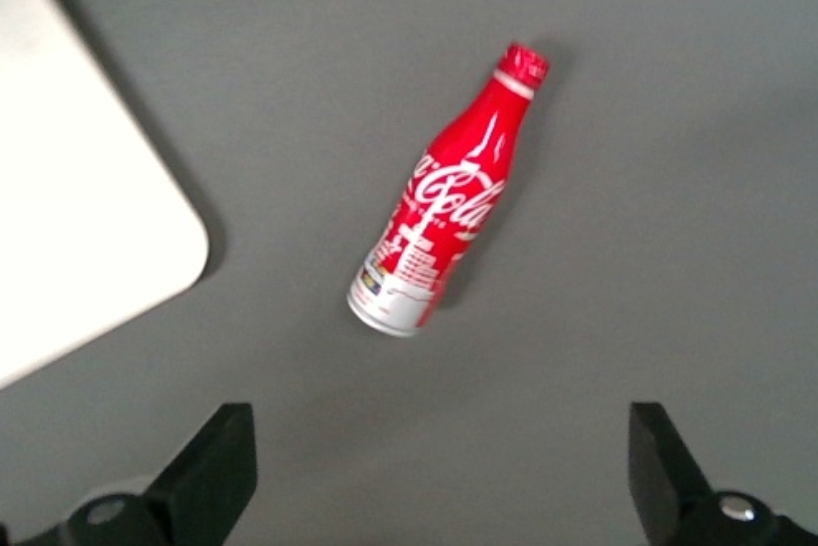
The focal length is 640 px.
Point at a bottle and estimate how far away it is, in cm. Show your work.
Pixel: (455, 187)
Edge pixels: (373, 327), (533, 51)
Size in pixels = sqrt((533 - 373)^2 + (327 - 51)^2) = 319 px
Physical size: about 18.7 cm
Distance from the camera = focal length * physical size / size in pixels = 640 * 18.7 / 319 = 37.5 cm
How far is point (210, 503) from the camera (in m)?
0.117
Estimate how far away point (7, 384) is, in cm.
44.0
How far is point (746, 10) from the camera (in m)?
0.385
